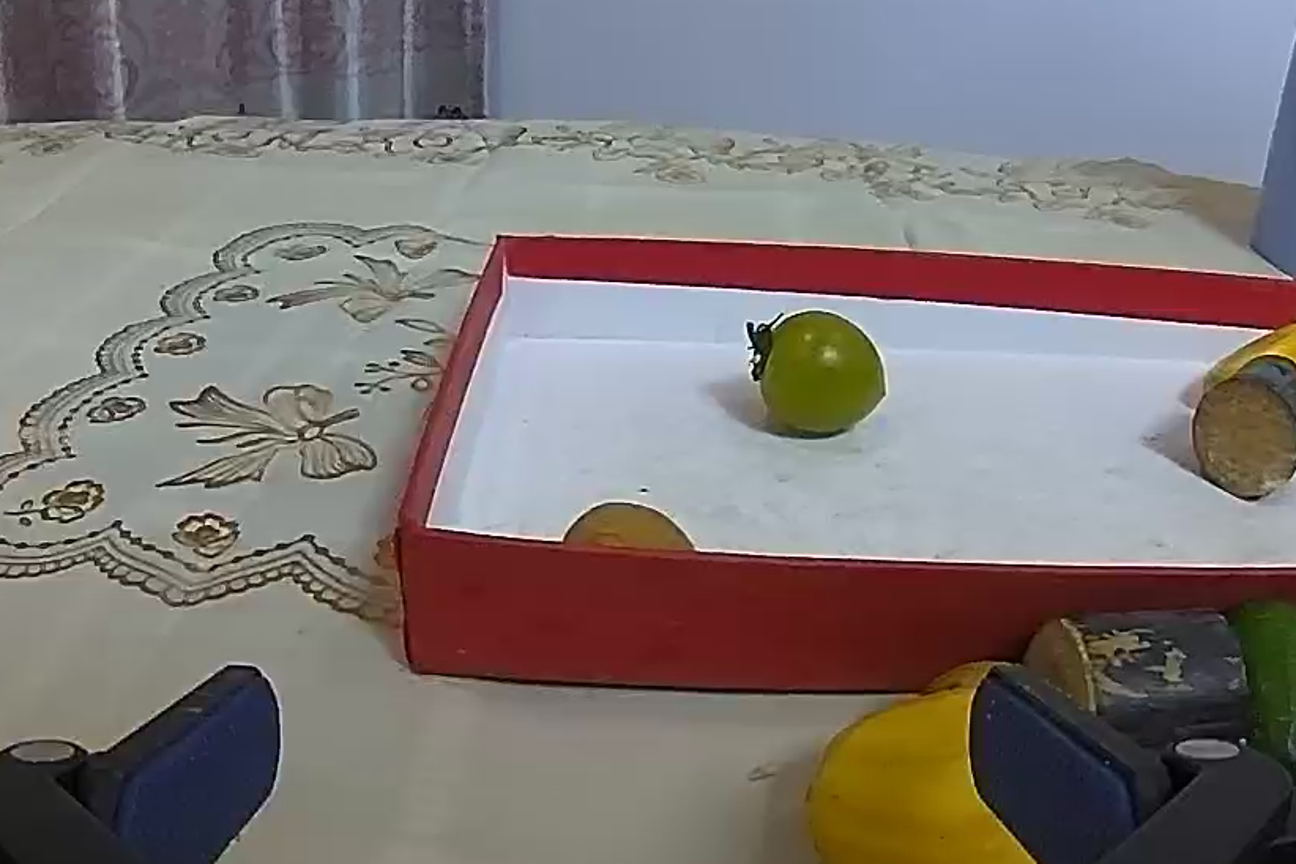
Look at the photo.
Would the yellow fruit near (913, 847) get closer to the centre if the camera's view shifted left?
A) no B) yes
A
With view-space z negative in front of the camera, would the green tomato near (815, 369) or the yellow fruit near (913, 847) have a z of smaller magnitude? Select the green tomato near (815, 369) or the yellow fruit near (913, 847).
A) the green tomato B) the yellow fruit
B
